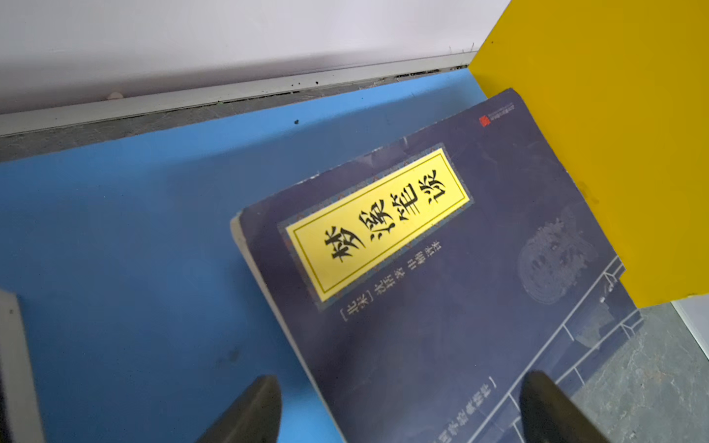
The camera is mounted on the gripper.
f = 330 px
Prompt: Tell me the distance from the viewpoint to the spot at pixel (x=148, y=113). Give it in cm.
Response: 32.9 cm

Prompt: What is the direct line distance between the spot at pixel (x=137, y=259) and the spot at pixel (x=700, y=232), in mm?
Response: 263 mm

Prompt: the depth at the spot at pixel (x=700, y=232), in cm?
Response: 14.8 cm

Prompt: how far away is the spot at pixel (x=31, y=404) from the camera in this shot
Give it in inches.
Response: 5.1 in

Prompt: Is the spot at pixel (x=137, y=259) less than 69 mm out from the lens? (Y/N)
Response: N

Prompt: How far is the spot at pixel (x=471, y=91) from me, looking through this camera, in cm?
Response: 23.6 cm

